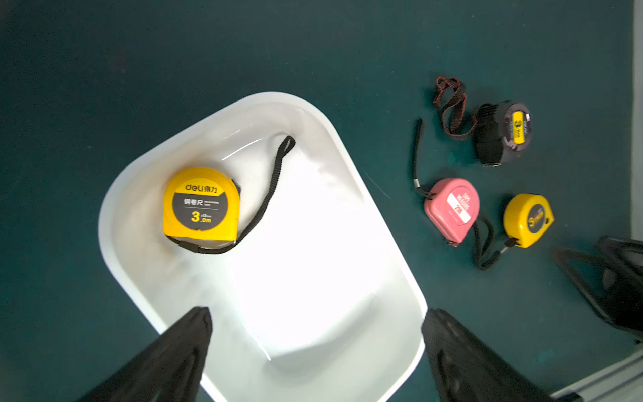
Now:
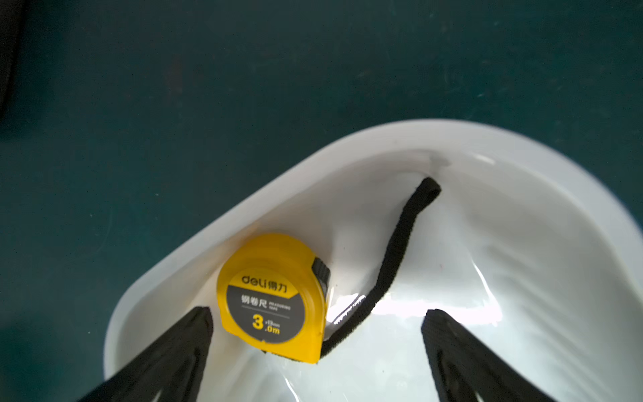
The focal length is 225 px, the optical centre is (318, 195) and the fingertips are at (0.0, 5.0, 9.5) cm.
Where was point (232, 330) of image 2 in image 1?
[174, 230]
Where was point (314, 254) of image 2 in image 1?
[230, 177]
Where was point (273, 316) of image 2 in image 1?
[206, 210]
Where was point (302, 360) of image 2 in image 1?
[224, 241]
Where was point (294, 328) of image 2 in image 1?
[221, 216]
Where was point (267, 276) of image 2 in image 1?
[204, 183]
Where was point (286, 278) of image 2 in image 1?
[216, 182]
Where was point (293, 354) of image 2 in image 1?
[219, 236]
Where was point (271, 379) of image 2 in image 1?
[197, 278]
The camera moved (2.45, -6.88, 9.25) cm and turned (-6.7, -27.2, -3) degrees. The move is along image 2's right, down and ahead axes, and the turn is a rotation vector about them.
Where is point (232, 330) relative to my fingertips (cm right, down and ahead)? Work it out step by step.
Same point in image 1: (174, 230)
Lens distortion: small
With the camera's turn undone = (174, 230) rotated by (6.7, 27.2, 3) degrees = (297, 196)
Parallax in y = 196 − 330 = -134 px
Pixels from centre = 196 − 195 = 1 px
Depth = (focal length × move down − pixels from centre × move ahead) ÷ parallax = (225 × (-6.88) − 1 × 9.25) ÷ (-134) = (-1548 − 9.25) ÷ (-134) = -1557.25 ÷ (-134) = 11.6 cm
Right of the camera ≈ -4.4 cm
Down from the camera ≈ 6.5 cm
From the fingertips = (right, down, depth) − fingertips = (-4.4, 6.5, 11.6) − (0.0, 5.0, 9.5) = (-4.4, 1.5, 2.1) cm
Between the fingers? no
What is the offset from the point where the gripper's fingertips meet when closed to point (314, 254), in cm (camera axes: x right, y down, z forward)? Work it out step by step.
Same point in image 1: (230, 177)
Lens distortion: small
With the camera's turn undone = (230, 177) rotated by (6.7, 27.2, 3) degrees = (342, 150)
Parallax in y = 150 − 254 = -104 px
Pixels from centre = 150 − 195 = -45 px
Depth = (focal length × move down − pixels from centre × move ahead) ÷ parallax = (225 × (-6.88) − (-45) × 9.25) ÷ (-104) = (-1548 − (-416.25)) ÷ (-104) = -1131.75 ÷ (-104) = 10.9 cm
Right of the camera ≈ -0.2 cm
Down from the camera ≈ 2.7 cm
From the fingertips = (right, down, depth) − fingertips = (-0.2, 2.7, 10.9) − (0.0, 5.0, 9.5) = (-0.2, -2.3, 1.4) cm
Between the fingers? no
